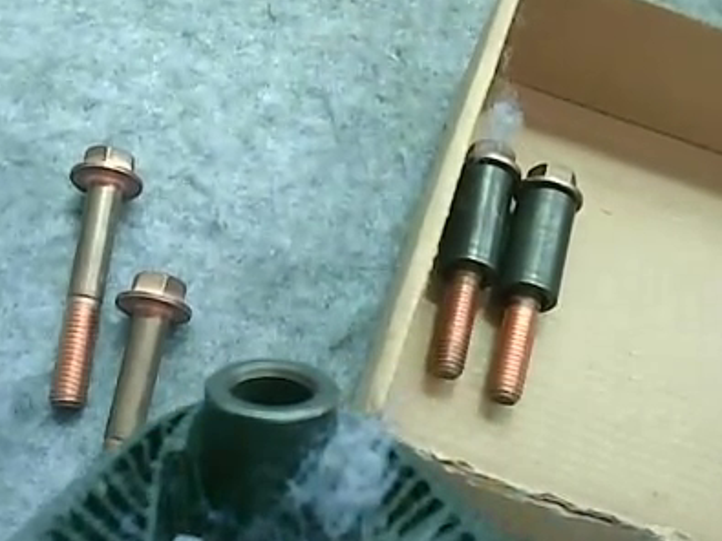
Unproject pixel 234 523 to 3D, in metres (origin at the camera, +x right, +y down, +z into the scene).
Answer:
(-0.016, 0.033, 0.107)

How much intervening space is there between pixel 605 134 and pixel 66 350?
0.616 ft

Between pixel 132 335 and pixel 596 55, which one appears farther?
pixel 596 55

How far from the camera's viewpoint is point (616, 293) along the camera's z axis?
0.844ft

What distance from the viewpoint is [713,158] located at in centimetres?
28.8

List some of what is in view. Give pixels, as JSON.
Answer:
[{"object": "sleeve", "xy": [269, 401]}]

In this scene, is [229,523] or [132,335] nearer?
[229,523]

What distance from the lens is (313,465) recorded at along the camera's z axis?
0.105m

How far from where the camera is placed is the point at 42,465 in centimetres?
20.5

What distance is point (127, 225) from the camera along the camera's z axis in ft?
0.785

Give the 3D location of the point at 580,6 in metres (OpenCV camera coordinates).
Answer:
(0.066, -0.080, 0.255)

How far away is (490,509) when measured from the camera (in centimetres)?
19.4

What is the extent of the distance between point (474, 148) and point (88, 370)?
0.423 feet

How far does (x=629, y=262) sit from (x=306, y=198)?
103 millimetres

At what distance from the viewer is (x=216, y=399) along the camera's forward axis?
0.349 feet

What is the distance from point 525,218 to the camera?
0.801 ft

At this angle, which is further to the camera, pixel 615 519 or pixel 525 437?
pixel 525 437

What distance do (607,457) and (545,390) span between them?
0.024m
